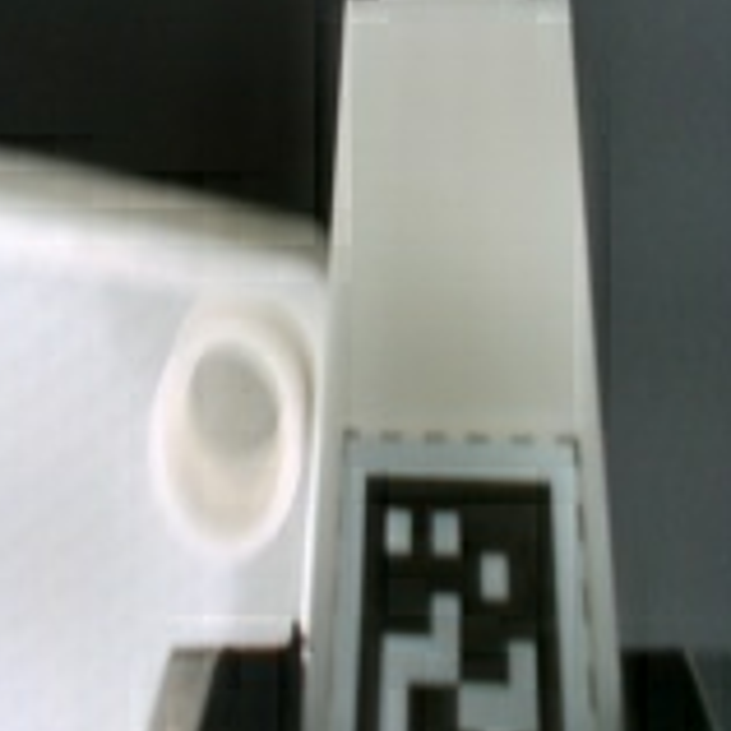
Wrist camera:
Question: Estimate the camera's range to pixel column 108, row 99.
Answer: 18.0 cm

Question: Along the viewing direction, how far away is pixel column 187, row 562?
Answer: 19.7 cm

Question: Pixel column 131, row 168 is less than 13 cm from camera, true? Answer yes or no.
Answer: No

